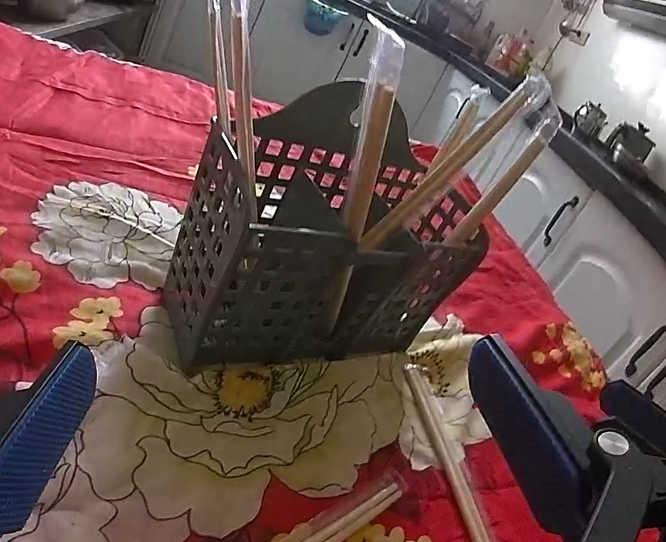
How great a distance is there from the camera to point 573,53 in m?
1.806

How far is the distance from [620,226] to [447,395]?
2.054 feet

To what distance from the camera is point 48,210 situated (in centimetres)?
26.4

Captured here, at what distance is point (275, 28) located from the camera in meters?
1.688

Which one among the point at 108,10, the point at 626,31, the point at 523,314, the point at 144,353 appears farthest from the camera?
the point at 626,31

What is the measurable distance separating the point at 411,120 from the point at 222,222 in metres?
1.881

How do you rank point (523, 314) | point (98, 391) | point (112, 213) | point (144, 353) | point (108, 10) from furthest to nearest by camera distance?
point (108, 10) → point (523, 314) → point (112, 213) → point (144, 353) → point (98, 391)

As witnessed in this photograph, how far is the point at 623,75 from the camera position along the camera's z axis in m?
1.460

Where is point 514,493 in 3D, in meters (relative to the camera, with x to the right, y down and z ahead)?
(0.131, 0.158, 0.281)

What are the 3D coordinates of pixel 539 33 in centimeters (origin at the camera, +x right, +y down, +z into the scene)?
(116.6, -123.5, 208.1)

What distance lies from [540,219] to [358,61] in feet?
3.804

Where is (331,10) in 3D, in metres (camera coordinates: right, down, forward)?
(0.016, -1.000, 1.581)

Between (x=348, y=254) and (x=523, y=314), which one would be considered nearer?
(x=348, y=254)

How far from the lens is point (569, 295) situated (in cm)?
81.8

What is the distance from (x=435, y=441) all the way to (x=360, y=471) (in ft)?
0.219

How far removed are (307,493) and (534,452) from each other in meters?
0.165

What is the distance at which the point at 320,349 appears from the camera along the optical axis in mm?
285

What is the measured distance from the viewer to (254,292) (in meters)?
0.220

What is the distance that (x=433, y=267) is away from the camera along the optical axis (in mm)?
278

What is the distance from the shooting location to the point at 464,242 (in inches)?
11.41

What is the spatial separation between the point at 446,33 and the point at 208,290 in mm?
2280

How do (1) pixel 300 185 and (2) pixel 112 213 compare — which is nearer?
(1) pixel 300 185
